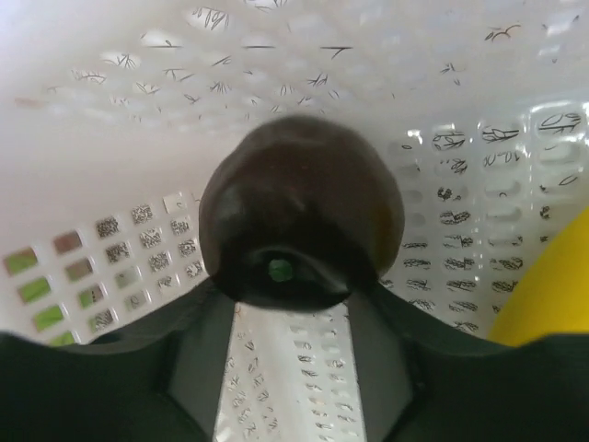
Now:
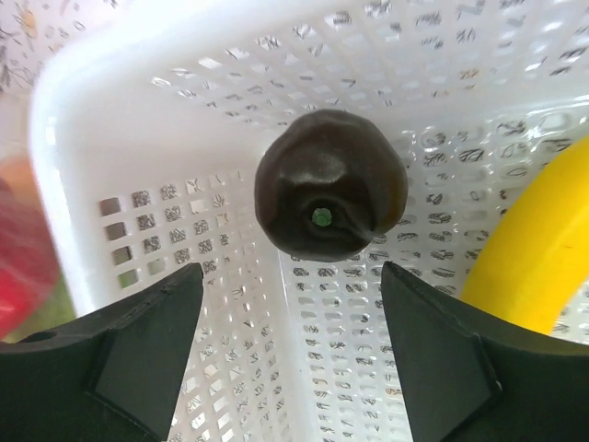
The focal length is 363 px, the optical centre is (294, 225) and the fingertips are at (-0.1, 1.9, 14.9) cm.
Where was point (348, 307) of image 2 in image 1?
[347, 339]
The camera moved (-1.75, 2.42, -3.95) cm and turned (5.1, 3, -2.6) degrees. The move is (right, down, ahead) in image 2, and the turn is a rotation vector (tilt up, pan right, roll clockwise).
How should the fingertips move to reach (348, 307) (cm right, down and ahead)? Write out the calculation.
In image 1: (347, 339)
Lens distortion: small
Without the rotation = (347, 339) rotated by (-5.1, -3, 2.6) degrees = (323, 377)
Disparity in y = 377 - 307 = 70 px
Pixels from centre = 377 - 225 = 152 px
Depth = (focal length * move down - pixels from centre * move ahead) / disparity = (363 * 2.42 - 152 * (-3.95)) / 70 = (878.46 - (-600.4)) / 70 = 1478.86 / 70 = 21.1 cm
Right of the camera = (x - centre x) * depth / focal length = (348 - 294) * 21.1 / 363 = 3.1 cm
Down from the camera = (y - centre y) * depth / focal length = (307 - 225) * 21.1 / 363 = 4.8 cm
Offset = (right, down, depth) - fingertips = (3.1, 4.8, 21.1) - (-0.1, 1.9, 14.9) = (3.2, 2.9, 6.2) cm
If I closed now, would that point be between the fingertips? no
